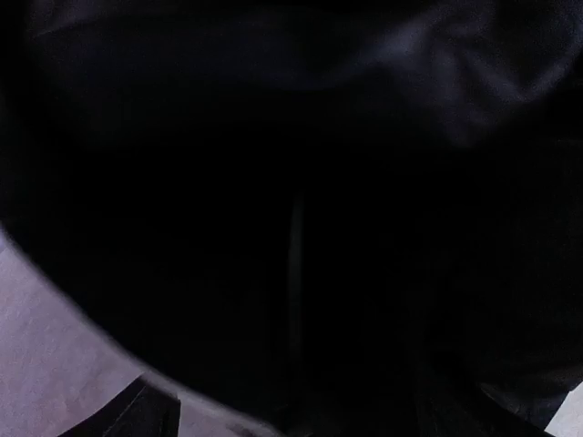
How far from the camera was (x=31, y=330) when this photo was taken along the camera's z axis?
22.4 cm

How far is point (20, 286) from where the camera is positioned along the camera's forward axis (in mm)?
262

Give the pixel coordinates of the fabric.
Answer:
(291,181)

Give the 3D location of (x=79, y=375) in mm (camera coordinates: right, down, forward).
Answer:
(-176, 130, 204)

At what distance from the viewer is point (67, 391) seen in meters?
0.190

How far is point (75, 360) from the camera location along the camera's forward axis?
21.5 centimetres

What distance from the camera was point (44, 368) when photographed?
0.200m

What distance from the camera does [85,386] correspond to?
198mm

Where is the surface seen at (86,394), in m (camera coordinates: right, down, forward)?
(-0.164, 0.140, 0.193)

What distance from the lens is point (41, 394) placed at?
0.591 feet

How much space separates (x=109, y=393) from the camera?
0.652ft
